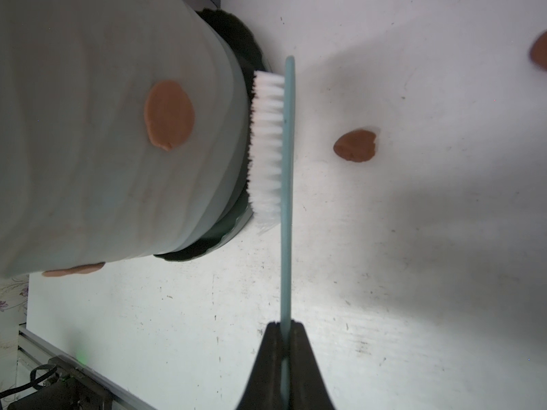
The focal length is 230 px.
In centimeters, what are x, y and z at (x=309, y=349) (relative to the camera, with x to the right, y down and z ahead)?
(1.2, 4.6, 7.8)

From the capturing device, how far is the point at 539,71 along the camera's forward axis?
0.370ft

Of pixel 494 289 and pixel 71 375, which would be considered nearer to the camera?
pixel 494 289

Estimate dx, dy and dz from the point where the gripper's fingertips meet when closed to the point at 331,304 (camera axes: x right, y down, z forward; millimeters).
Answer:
(38, 15, 65)

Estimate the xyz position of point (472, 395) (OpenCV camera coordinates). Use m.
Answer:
(0.107, 0.096, 0.121)

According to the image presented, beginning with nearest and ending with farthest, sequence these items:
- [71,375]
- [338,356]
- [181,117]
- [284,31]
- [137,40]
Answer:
[137,40], [181,117], [338,356], [284,31], [71,375]

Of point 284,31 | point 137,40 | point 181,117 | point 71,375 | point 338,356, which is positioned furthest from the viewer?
point 71,375

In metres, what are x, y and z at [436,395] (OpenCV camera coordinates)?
(0.093, 0.102, 0.129)

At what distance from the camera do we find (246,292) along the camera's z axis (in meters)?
0.199

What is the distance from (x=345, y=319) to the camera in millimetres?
156

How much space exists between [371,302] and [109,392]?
0.360 meters

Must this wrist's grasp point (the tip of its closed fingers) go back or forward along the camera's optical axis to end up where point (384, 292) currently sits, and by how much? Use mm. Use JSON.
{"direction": "forward", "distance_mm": 49}

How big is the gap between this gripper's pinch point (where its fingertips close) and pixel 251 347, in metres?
0.118

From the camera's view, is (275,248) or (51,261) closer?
(51,261)

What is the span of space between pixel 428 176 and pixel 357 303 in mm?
87

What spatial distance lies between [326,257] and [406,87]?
11.5cm

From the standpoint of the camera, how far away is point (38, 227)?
0.339 feet

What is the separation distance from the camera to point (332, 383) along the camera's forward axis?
15.9 centimetres

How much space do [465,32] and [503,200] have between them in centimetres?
9.2

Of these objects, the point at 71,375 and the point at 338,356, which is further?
the point at 71,375

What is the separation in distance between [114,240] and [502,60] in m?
0.236

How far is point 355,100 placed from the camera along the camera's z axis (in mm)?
159

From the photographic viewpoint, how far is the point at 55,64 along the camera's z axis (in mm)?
89

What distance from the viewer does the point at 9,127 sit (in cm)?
8.4

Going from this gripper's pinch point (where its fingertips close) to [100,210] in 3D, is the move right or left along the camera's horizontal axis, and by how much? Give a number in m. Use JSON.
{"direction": "left", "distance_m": 0.091}

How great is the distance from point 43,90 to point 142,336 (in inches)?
10.63

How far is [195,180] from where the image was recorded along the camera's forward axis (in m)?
0.160
